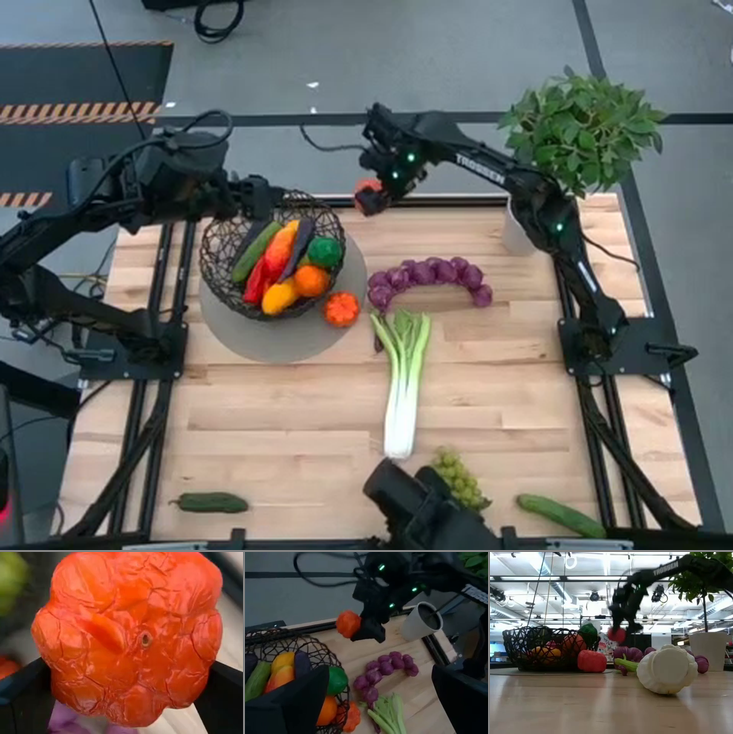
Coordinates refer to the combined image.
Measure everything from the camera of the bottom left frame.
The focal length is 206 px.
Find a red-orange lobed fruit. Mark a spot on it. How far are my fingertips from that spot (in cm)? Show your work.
Where the fingertips would meet: at (124, 656), depth: about 10.9 cm
Red-orange lobed fruit: at (132, 627), depth: about 7.1 cm
Ahead = object depth - fingertip depth = 7.1 - 10.9 = -3.8 cm
Right of the fingertips: about -0.1 cm
Down from the fingertips: about -1.7 cm
Distance = sqrt(ahead^2 + right^2 + down^2) = sqrt((-3.8)^2 + (-0.1)^2 + (-1.7)^2) = 4.2 cm
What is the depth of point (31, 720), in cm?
7.1
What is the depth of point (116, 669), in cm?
7.3
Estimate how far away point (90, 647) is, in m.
0.072
